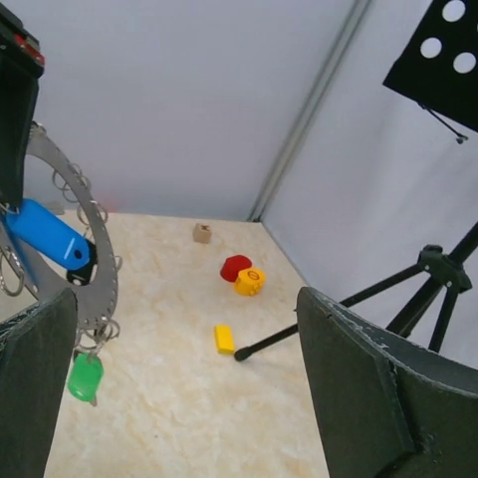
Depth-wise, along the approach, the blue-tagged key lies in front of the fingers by 2.4 in.
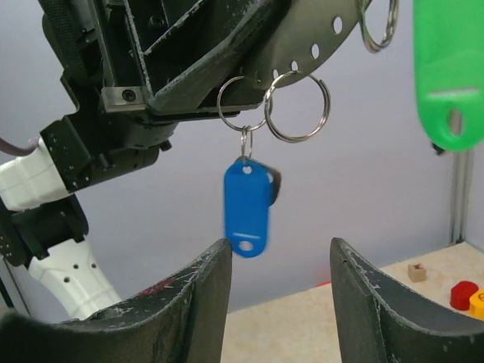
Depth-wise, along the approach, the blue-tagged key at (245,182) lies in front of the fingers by 0.8 in.
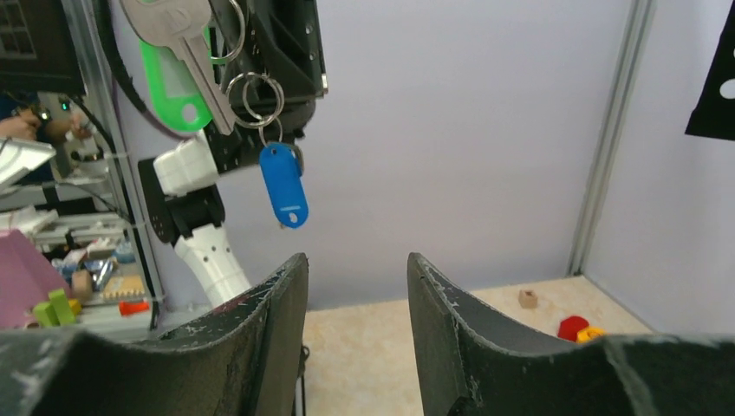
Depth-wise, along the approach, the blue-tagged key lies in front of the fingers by 2.8 in.
